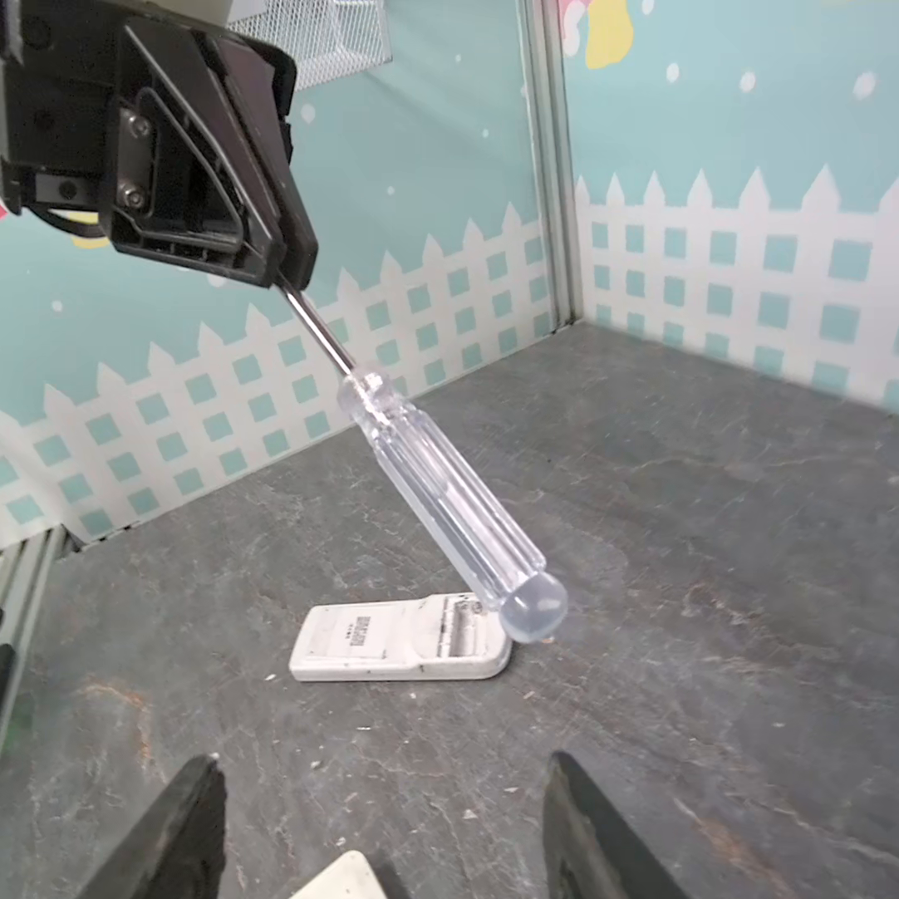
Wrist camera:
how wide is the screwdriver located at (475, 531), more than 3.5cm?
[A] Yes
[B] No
B
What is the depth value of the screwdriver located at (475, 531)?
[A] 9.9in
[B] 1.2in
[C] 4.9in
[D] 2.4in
C
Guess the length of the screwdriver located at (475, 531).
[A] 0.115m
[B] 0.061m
A
